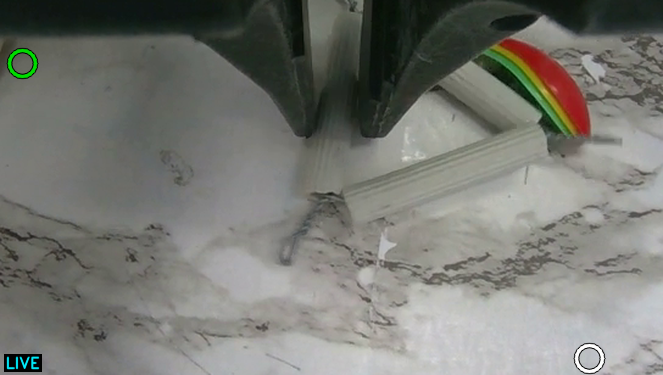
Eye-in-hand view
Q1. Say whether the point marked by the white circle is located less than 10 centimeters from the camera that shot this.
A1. No.

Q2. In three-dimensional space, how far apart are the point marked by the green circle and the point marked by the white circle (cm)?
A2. My estimate is 17.9 centimeters.

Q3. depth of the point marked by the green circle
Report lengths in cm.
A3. It's about 15.4 centimeters away.

